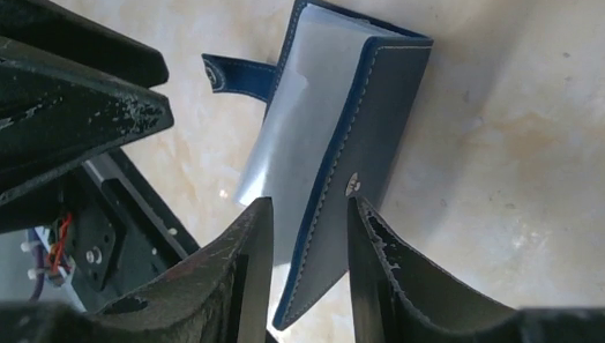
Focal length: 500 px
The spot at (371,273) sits 9.3 cm from the camera.
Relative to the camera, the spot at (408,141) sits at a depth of 22.0 cm.
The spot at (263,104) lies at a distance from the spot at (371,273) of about 19.4 cm.
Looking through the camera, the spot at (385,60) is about 16.3 cm away.
